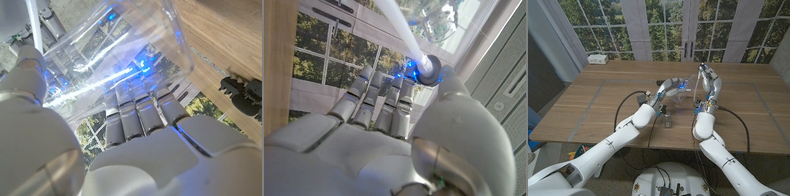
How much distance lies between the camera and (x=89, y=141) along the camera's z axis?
0.720 meters

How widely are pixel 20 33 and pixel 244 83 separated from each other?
1.188 feet

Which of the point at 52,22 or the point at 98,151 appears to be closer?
the point at 52,22

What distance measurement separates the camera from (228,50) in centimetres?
22.0

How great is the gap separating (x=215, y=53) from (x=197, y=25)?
0.059m

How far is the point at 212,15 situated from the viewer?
0.196m

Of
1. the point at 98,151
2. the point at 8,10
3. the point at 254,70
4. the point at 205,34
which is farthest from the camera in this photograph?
the point at 98,151

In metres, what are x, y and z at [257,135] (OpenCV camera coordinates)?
(0.346, 0.096, 0.378)

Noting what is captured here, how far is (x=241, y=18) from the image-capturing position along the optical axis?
16.0 cm

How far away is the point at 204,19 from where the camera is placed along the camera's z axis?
0.706 feet

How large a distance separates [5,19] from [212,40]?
0.952ft

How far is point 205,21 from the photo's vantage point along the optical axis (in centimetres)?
21.7

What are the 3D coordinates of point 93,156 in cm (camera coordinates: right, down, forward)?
(-18.8, 27.1, 69.1)

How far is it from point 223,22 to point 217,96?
0.281 m

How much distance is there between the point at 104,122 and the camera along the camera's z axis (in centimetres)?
70.6

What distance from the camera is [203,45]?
0.272 m

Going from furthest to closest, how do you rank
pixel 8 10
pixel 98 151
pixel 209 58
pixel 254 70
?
pixel 98 151
pixel 209 58
pixel 254 70
pixel 8 10

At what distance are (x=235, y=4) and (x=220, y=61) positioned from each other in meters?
0.125

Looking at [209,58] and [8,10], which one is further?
[209,58]

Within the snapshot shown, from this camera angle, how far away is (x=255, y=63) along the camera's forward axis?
0.625 feet

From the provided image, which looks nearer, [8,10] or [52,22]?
[8,10]

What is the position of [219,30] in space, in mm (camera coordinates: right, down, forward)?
(128, -89, 204)

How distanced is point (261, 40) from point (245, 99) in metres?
0.090
